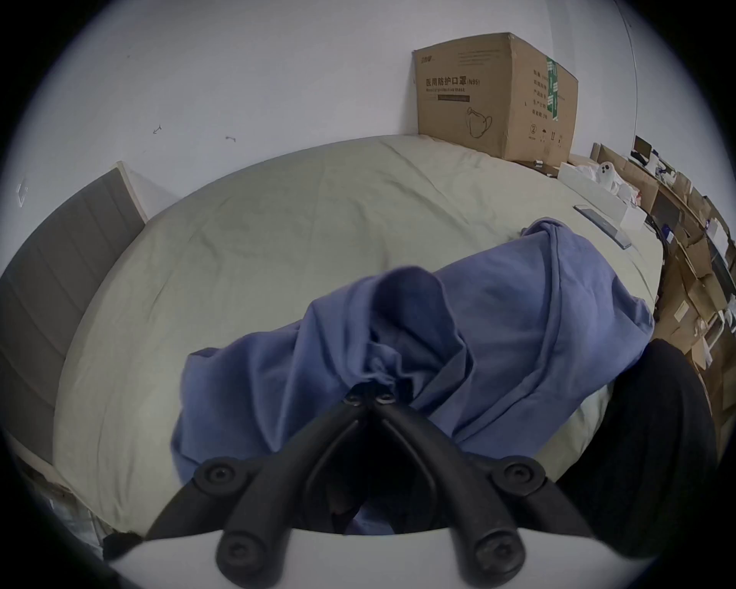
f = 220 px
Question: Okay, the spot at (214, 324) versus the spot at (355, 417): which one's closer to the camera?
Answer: The spot at (355, 417).

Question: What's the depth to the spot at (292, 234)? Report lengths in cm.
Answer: 27.9cm.

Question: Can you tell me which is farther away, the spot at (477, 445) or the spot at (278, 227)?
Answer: The spot at (278, 227).

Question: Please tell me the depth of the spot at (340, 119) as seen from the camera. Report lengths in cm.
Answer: 79.9cm.

